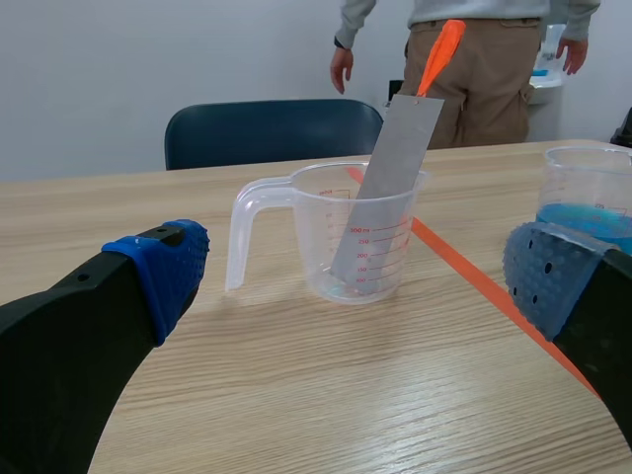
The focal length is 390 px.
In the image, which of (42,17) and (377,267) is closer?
(377,267)

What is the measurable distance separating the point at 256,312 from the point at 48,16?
3.915ft

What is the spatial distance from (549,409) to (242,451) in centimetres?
15.7

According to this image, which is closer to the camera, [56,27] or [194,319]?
[194,319]

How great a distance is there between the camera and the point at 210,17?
3.869 ft

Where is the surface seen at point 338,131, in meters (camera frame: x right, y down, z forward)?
(0.038, -0.225, 0.779)

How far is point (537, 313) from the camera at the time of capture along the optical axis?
9.9 cm

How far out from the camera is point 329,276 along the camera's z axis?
0.871 feet

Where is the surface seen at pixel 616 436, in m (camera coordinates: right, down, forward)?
(0.144, 0.093, 0.186)

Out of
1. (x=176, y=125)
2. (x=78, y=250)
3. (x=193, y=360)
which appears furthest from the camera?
(x=176, y=125)

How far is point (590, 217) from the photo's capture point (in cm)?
29.9

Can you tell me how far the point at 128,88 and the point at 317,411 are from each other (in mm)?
1253

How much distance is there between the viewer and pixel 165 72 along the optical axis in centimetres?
118.4

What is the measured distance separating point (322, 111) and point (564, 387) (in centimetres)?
67.6

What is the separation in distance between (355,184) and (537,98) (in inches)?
85.04

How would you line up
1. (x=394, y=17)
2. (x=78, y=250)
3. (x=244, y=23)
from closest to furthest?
(x=78, y=250), (x=244, y=23), (x=394, y=17)

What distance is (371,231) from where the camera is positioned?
24.1 cm

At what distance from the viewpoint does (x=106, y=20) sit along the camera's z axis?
106.6 cm

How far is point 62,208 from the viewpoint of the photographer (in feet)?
1.490

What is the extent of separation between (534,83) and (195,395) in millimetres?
2285

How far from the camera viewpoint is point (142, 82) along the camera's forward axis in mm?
1172

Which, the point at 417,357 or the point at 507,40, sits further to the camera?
the point at 507,40

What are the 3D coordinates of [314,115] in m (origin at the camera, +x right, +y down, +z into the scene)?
(-0.010, -0.259, 0.777)
